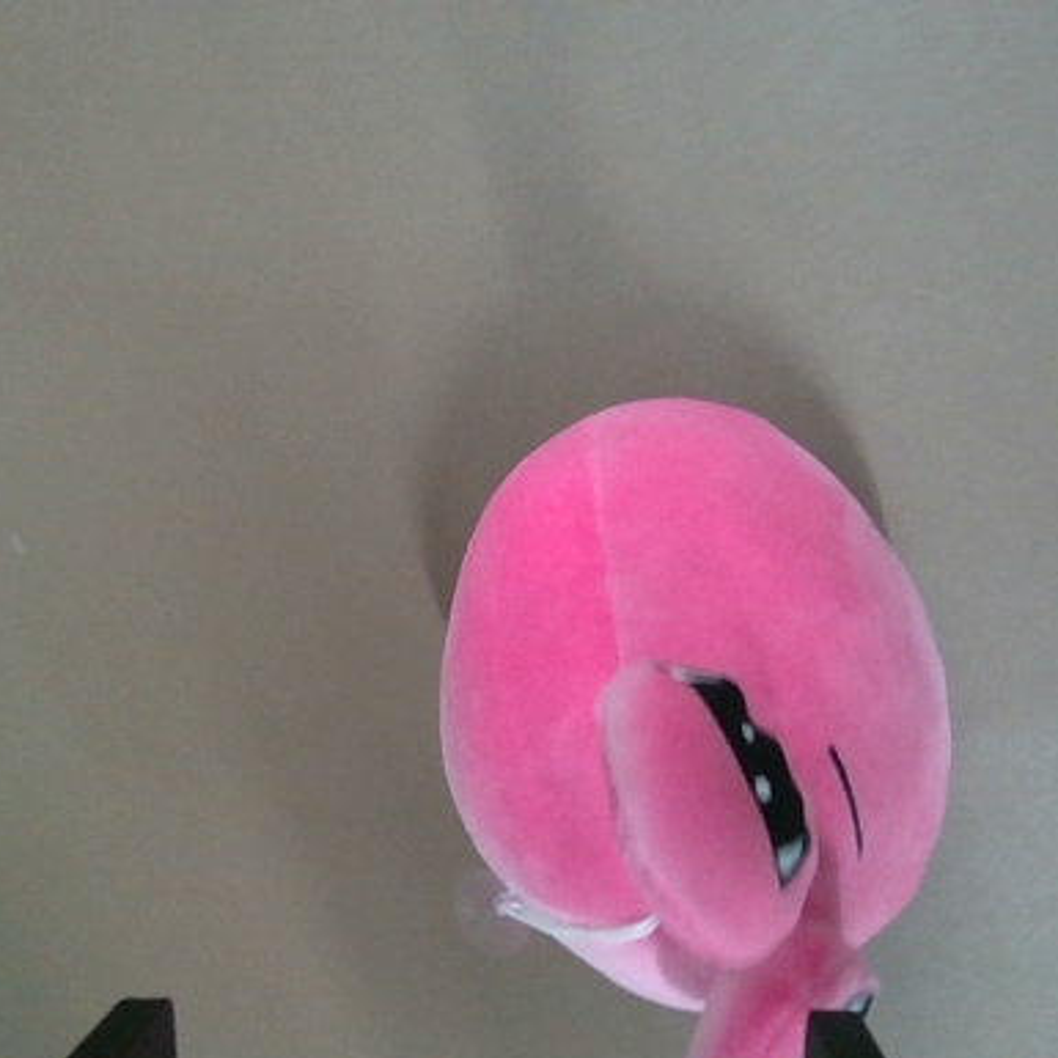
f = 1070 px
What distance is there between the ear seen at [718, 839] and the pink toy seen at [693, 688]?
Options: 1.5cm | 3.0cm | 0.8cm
3.0cm
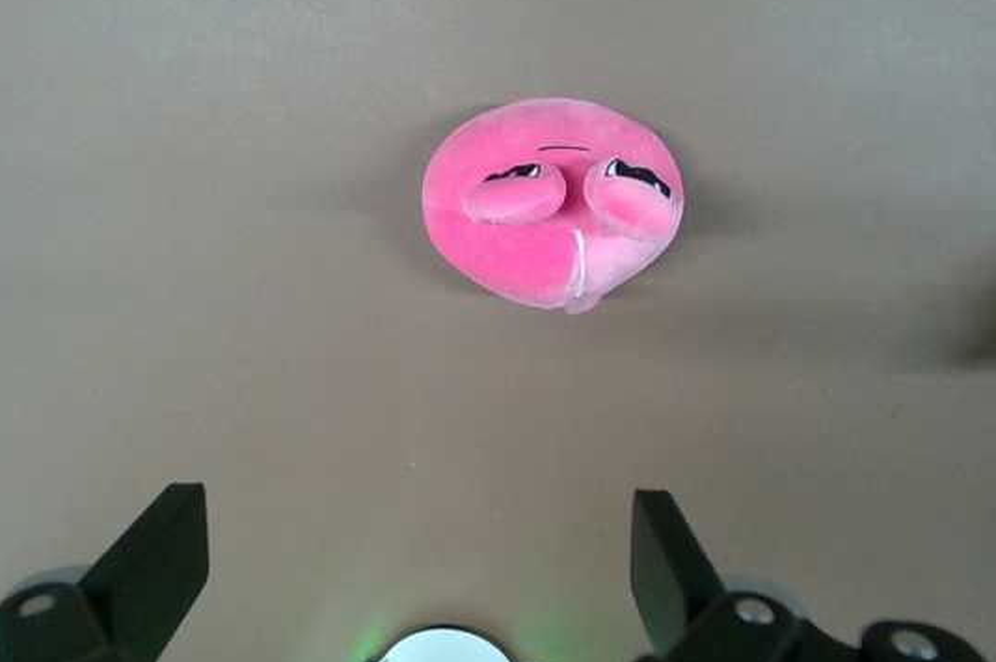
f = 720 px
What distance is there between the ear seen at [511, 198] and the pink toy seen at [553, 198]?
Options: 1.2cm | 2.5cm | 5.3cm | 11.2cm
2.5cm
